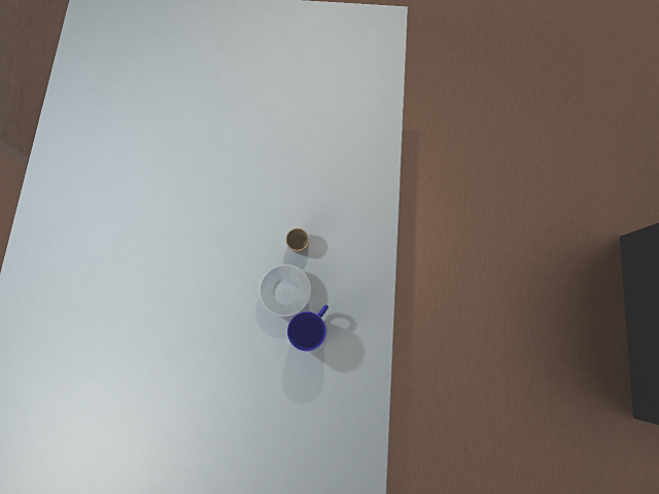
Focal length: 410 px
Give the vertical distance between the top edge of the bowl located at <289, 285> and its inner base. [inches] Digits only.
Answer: 1.4
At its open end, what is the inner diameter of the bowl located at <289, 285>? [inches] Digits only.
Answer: 4.4
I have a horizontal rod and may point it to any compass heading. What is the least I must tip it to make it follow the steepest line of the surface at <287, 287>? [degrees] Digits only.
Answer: 0
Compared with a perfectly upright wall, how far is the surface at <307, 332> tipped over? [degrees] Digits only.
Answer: 90
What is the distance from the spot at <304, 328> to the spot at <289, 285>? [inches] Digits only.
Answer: 4.2
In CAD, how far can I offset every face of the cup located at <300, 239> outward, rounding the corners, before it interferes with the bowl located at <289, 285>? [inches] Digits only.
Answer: 1.3
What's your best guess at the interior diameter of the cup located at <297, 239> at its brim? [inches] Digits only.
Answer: 2.0
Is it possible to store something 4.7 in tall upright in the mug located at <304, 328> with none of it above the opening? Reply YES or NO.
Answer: NO
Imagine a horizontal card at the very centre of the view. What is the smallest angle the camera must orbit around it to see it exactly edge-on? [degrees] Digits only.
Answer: 78
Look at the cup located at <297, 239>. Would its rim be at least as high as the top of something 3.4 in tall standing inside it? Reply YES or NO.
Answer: NO
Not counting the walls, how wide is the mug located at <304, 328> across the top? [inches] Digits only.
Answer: 3.1
